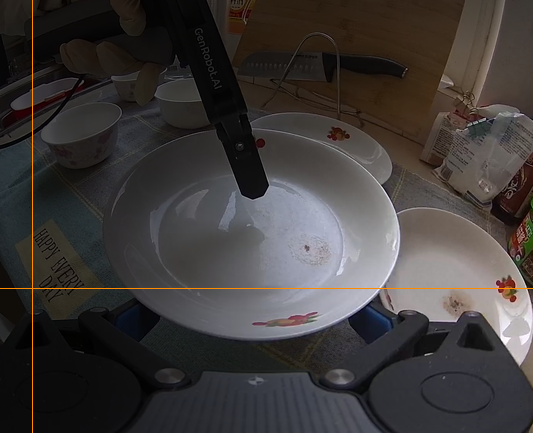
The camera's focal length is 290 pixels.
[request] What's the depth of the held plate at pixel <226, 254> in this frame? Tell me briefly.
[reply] Its depth is about 16.0 centimetres.
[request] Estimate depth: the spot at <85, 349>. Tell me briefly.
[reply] Looks like 7.3 centimetres.
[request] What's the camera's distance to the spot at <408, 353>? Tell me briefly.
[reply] About 7.0 centimetres from the camera.
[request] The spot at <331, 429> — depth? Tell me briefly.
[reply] Approximately 4.1 centimetres.
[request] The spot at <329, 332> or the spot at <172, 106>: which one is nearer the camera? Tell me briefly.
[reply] The spot at <329, 332> is nearer.
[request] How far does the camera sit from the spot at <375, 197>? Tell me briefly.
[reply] The camera is 16.9 centimetres from the spot at <375, 197>.
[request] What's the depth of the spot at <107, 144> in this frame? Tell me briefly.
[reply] Roughly 30.1 centimetres.
